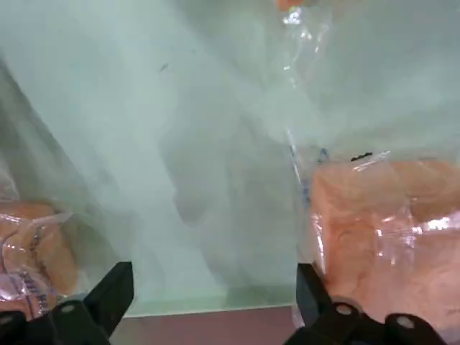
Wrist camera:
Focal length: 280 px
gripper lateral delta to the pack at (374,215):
0.08m right
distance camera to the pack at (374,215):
0.14m
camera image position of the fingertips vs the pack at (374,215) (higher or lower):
lower
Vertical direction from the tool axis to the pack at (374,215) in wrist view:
up
